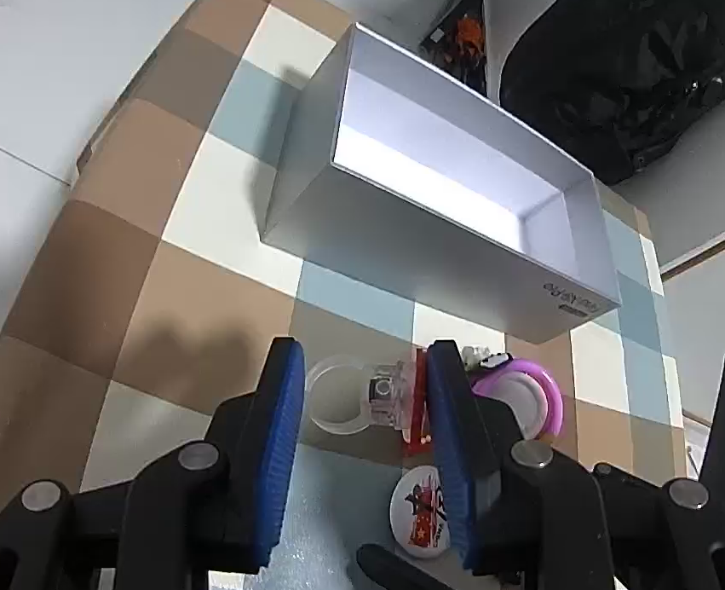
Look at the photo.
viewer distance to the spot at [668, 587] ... 5cm
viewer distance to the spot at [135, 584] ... 5cm
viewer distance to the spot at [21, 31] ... 61cm
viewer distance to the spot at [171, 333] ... 19cm
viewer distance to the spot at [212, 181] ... 22cm
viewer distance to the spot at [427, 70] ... 25cm
